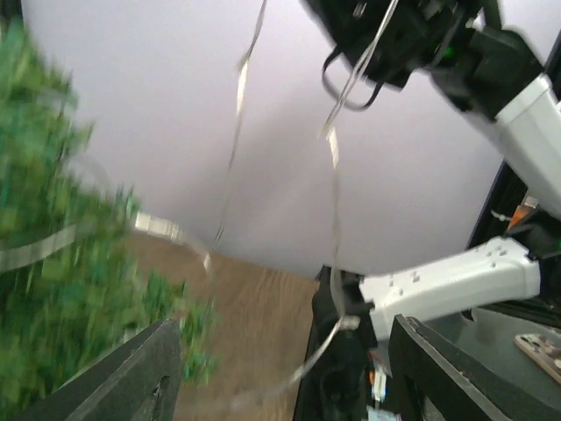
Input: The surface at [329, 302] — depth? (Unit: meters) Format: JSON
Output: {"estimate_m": 0.421}
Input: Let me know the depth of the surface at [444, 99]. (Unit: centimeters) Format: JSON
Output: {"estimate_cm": 61.3}
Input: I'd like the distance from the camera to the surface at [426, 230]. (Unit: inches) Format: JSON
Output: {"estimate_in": 27.7}
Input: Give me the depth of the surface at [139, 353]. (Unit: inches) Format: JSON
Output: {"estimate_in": 2.9}
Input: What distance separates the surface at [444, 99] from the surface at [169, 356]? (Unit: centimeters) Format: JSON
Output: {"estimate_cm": 65.9}
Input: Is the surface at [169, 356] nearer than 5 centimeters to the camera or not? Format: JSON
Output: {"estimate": false}
